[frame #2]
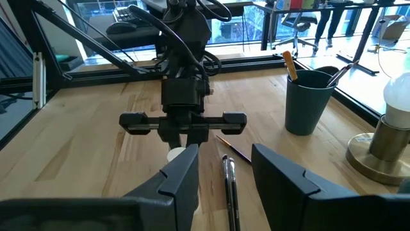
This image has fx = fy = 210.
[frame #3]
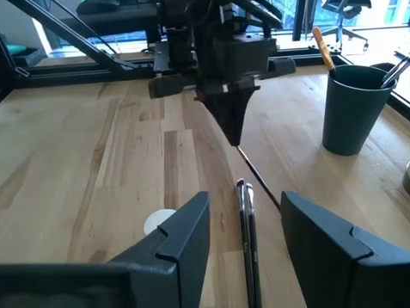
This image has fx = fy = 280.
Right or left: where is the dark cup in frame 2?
right
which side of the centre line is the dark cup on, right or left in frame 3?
right
